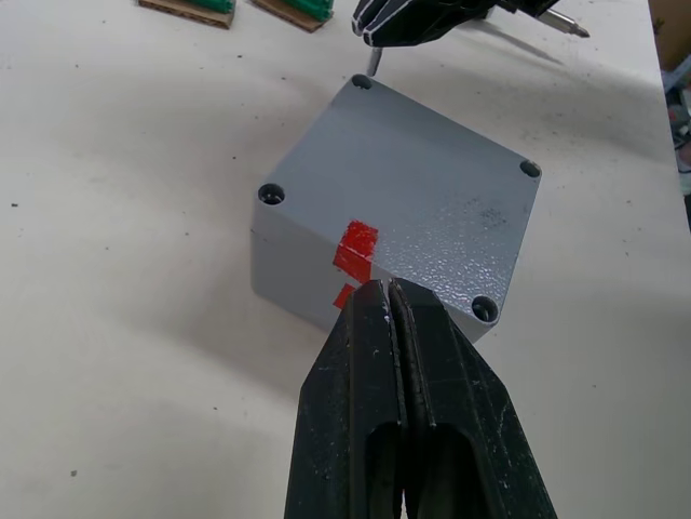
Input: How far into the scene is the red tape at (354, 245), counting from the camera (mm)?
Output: 113 millimeters
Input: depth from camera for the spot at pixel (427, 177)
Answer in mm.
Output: 132 millimeters
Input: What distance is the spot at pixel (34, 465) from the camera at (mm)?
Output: 117 millimeters
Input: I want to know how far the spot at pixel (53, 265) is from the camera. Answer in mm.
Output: 144 millimeters
